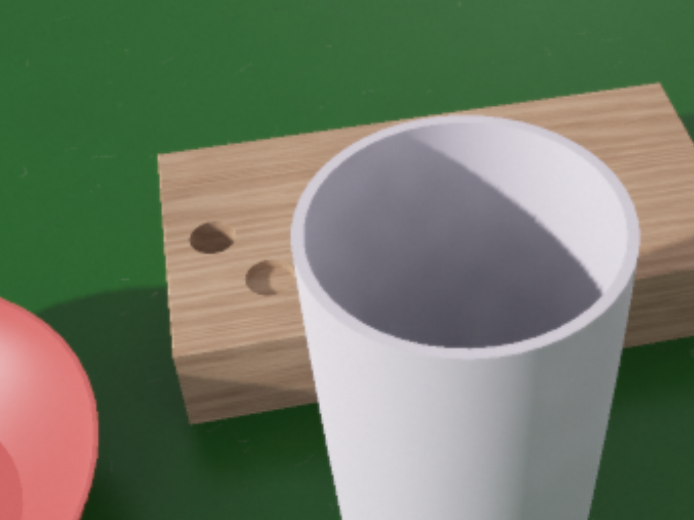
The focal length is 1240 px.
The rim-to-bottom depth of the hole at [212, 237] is 1 cm.
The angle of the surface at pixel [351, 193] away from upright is 1 deg.
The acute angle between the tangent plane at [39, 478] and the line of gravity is 53 deg.
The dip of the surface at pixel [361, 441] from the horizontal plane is 88 deg.
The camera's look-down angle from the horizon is 45 deg.
